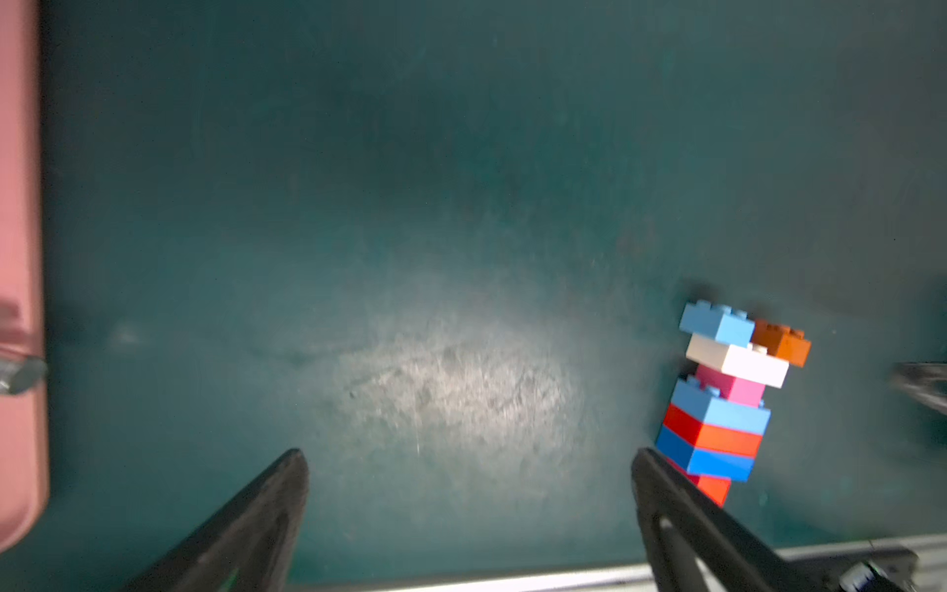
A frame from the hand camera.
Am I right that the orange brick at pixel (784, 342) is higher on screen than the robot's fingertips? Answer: yes
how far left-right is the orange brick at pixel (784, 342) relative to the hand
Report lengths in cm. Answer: right 23.6cm
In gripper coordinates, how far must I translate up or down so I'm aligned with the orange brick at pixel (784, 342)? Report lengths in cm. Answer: down 5.7cm
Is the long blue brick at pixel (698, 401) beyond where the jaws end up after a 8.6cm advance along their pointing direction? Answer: yes
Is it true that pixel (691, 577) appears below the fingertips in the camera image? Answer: yes
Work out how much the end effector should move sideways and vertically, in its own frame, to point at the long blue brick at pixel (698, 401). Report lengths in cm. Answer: right 17.2cm / down 9.5cm
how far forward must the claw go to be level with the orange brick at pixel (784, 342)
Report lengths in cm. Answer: approximately 14.2cm
